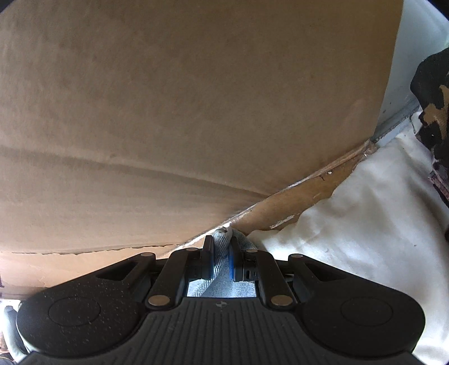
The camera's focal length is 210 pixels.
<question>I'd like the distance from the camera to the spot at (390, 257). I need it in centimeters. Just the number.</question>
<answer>10.4</answer>
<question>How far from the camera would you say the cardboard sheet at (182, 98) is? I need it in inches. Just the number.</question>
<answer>2.5</answer>
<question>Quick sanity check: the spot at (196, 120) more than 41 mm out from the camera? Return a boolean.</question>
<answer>True</answer>
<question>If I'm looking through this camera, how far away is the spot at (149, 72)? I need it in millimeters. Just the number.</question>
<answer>50</answer>
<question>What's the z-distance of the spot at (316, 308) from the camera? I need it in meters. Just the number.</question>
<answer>0.051</answer>
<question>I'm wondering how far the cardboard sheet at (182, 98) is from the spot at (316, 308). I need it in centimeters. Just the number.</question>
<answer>7.8</answer>
